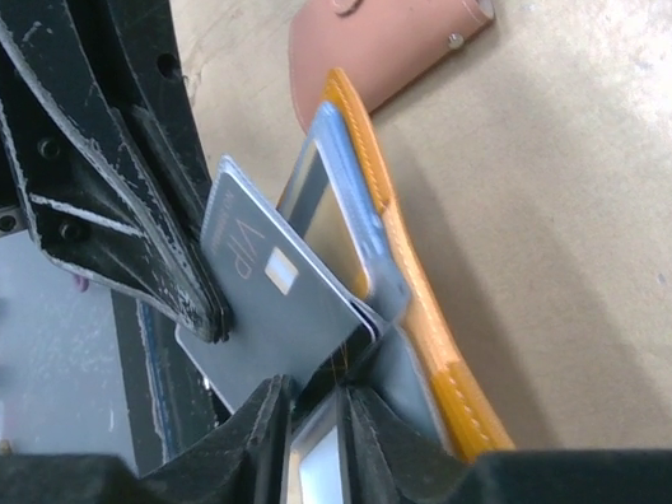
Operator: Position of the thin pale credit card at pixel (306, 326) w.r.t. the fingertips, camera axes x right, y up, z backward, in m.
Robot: (-0.001, 0.022, 0.012)
